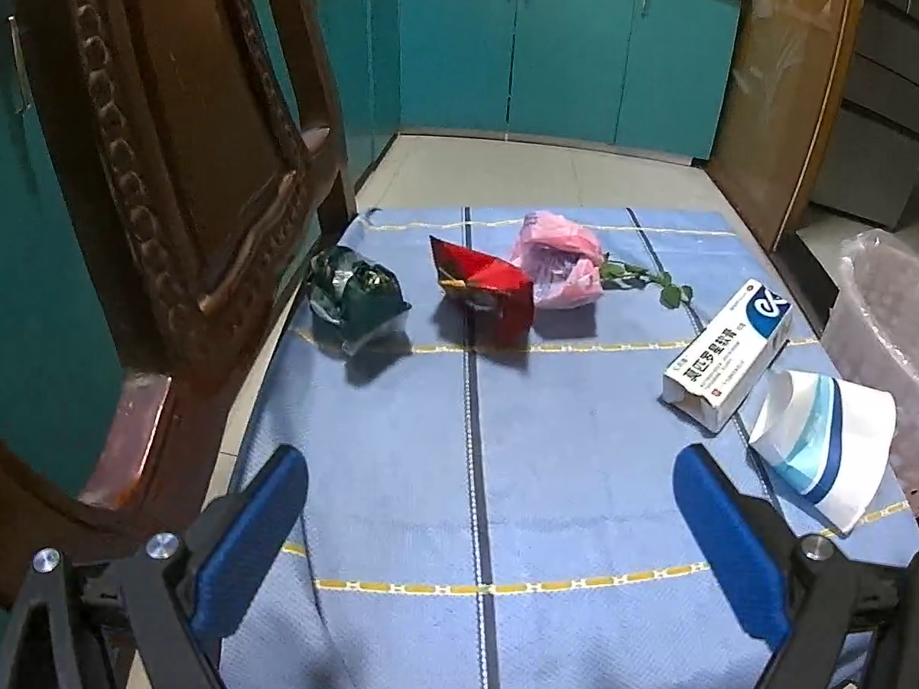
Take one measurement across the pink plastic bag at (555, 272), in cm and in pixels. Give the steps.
True size ≈ 6.6 cm
Endpoints: (554, 309), (558, 215)
Size in pixels = √((558 - 554)² + (309 - 215)²) = 94 px
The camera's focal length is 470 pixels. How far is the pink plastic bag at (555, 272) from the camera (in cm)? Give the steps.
Depth = focal length × true size / size in pixels = 470 × 6.6 / 94 = 33.0 cm
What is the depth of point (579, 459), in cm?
24.6
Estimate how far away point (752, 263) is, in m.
0.399
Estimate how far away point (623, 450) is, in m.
0.249
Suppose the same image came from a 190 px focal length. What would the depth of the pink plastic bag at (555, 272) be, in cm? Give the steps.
Depth = focal length × true size / size in pixels = 190 × 6.6 / 94 = 13.3 cm
